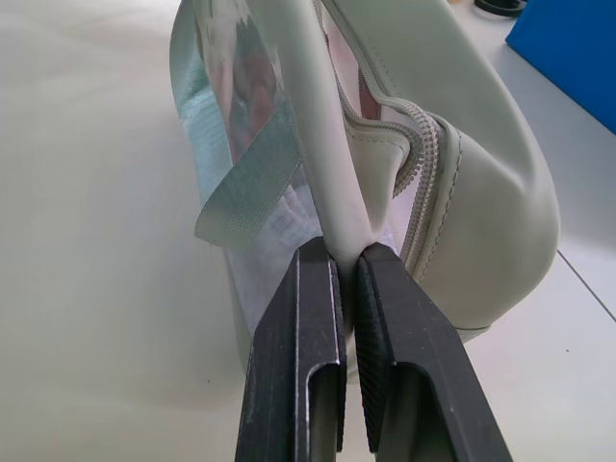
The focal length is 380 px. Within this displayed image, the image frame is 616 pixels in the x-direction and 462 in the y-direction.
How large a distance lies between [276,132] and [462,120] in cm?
5.5

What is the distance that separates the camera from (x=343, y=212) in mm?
83

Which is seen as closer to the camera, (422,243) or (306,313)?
(306,313)

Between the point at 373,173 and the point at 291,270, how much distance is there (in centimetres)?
3.6

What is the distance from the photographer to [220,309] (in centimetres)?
20.9

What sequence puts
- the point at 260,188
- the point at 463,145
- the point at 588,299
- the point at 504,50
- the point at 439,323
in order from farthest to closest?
the point at 504,50 > the point at 588,299 > the point at 260,188 > the point at 463,145 > the point at 439,323

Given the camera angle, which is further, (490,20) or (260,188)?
(490,20)

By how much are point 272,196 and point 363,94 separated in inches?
1.66

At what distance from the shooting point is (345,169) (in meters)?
0.086

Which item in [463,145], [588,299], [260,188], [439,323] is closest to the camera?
[439,323]

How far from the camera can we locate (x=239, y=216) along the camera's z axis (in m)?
0.139

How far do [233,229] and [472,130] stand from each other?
8.7 centimetres

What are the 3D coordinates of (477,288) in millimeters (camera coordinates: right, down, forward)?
(51, 17, 111)

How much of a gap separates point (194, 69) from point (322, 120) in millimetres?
152

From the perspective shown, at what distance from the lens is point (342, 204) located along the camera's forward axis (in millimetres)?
83

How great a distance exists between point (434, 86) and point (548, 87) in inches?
13.08

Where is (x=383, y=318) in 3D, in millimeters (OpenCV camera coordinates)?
(13, 15, 64)

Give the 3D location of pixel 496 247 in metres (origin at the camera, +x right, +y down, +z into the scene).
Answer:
(0.052, 0.005, 0.103)

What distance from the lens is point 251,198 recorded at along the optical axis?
0.433 ft

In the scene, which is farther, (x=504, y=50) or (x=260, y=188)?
(x=504, y=50)

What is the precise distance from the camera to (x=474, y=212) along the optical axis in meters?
0.099

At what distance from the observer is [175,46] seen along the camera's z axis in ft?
0.723

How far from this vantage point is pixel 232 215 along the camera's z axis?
0.459 ft
